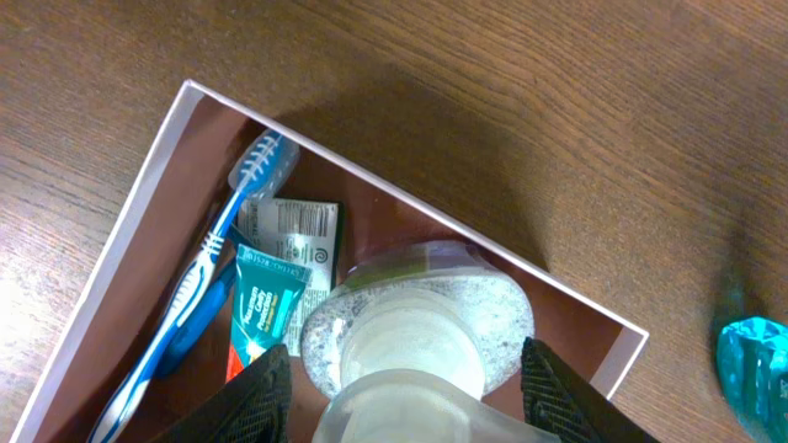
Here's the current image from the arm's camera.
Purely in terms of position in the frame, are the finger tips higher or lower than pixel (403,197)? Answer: Lower.
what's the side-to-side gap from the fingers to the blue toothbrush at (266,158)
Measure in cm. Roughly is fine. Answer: Left by 6 cm.
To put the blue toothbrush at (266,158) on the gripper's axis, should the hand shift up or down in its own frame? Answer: Up.
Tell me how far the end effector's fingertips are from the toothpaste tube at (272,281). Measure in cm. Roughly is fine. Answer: 10 cm.
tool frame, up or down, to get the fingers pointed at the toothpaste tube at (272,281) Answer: Down.
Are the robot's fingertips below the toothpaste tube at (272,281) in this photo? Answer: Yes.
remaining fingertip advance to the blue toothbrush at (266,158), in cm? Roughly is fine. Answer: 11 cm.
